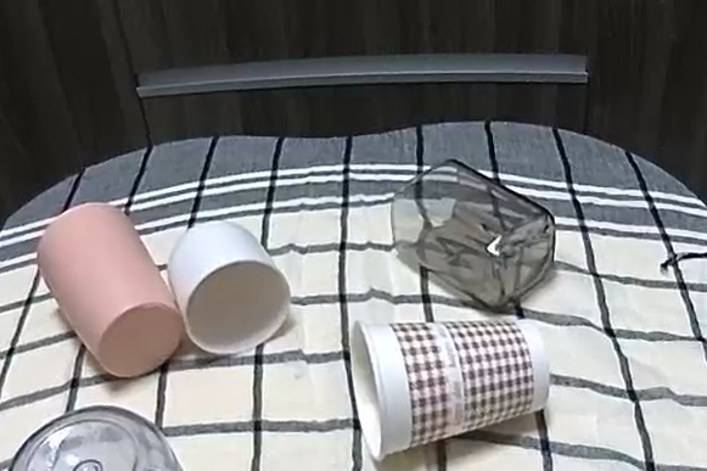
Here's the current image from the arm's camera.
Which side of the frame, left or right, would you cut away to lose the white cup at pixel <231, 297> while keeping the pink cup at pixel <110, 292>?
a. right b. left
a
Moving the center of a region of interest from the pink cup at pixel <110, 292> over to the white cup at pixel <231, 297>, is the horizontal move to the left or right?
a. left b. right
b
